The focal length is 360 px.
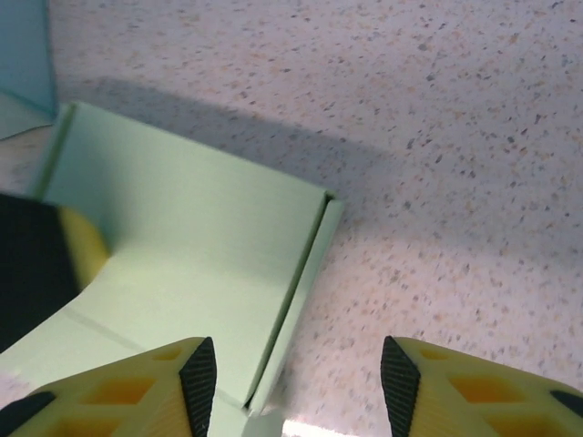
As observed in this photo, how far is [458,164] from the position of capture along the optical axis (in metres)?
0.180

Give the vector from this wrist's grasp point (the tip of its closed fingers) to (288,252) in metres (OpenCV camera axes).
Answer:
(-0.003, -0.021, 0.064)

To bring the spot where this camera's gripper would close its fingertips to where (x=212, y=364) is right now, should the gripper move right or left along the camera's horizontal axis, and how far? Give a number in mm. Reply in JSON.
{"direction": "left", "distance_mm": 22}

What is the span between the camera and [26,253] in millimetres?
126

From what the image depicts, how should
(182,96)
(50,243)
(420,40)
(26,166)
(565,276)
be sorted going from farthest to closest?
(26,166), (182,96), (420,40), (565,276), (50,243)

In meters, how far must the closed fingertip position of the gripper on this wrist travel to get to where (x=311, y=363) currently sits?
0.104

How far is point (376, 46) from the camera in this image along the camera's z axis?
192mm

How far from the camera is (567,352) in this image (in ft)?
0.538

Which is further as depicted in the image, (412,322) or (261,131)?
(261,131)

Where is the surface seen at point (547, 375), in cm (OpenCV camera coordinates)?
(11.9, 7.2, 16.5)

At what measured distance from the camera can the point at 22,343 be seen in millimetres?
183

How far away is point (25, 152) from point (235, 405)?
21.8 cm

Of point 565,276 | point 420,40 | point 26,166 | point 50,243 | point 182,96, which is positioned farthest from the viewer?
point 26,166

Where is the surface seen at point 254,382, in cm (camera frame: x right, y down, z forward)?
(-1.7, 7.1, 15.7)

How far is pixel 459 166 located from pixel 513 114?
0.118 ft

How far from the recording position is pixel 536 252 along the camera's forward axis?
0.169 meters

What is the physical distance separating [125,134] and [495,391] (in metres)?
0.182

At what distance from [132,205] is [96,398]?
0.406 ft

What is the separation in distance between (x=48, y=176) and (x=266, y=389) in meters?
0.154

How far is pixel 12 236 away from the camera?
0.406 feet

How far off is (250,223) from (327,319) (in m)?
0.069

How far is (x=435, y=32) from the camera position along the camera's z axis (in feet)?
0.610

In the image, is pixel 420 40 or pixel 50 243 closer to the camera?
pixel 50 243

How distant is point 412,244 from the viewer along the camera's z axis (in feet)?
0.597

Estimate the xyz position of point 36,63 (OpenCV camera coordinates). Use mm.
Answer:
(-164, -102, 226)

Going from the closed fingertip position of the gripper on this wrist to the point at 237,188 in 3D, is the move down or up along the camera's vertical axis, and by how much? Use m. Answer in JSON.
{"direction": "up", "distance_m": 0.050}
